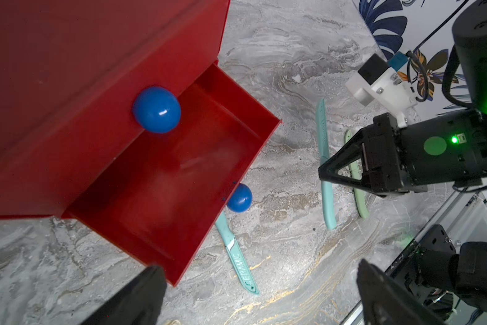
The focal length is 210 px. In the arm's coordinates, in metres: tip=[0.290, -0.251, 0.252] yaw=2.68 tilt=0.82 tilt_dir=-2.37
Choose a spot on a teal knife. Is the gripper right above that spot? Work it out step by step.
Teal knife: at (235, 254)
Going straight down, the gripper lands at: (209, 242)
Gap right in the picture ≈ 0.038 m
Gap up in the picture ≈ -0.015 m
Picture right, in the arm's axes = (cos(yaw), sin(yaw)) = (cos(2.68), sin(2.68)) = (-0.895, 0.445)
Picture up, in the arm's axes = (-sin(yaw), cos(yaw)) = (-0.445, -0.895)
Move = gap right · picture right + gap up · picture up = 0.038 · (-0.895, 0.445) + (-0.015) · (-0.445, -0.895) = (-0.027, 0.030) m
New position = tip + move = (0.290, -0.251) + (-0.027, 0.030) = (0.263, -0.221) m
Length of the move = √((-0.027)² + 0.030²) = 0.040 m
Lined up (within 0.02 m)? 0.040 ≥ 0.02, so no
